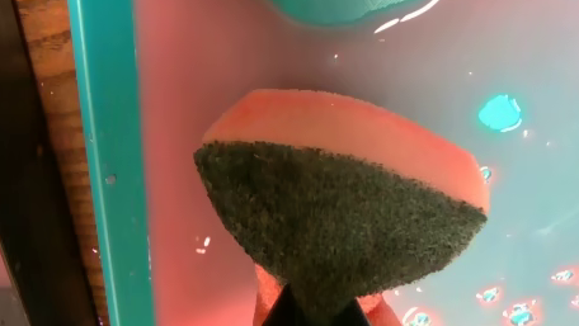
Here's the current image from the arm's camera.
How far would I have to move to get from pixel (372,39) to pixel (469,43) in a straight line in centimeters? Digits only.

3.2

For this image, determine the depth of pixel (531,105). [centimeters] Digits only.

13.8

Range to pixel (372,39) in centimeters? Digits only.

13.3

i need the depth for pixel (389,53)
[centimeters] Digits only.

13.4

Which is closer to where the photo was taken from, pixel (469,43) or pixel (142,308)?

pixel (469,43)

